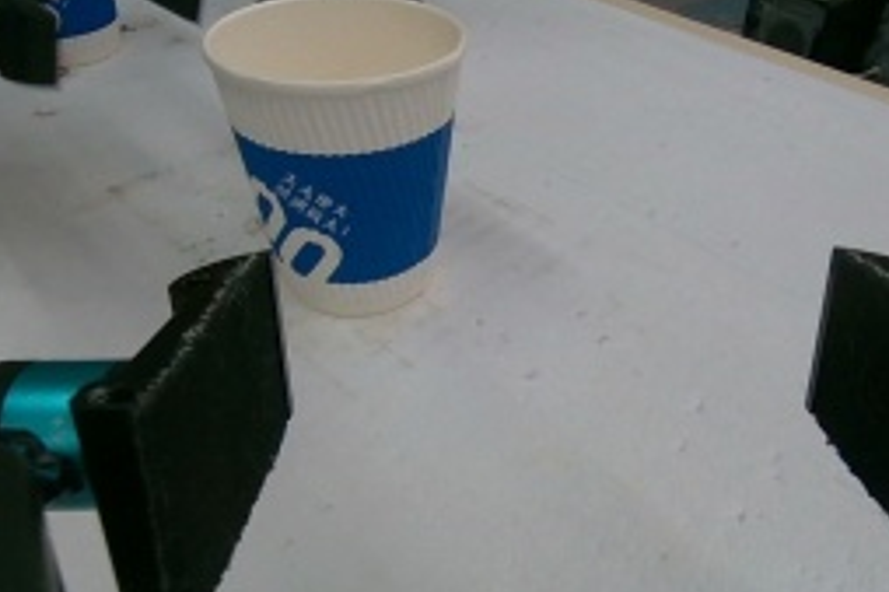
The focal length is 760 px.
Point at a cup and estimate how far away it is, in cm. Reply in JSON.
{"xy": [362, 229], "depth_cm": 24.6}
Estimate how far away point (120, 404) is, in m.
0.070
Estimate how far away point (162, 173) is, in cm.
34.4
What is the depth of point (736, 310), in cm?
28.6
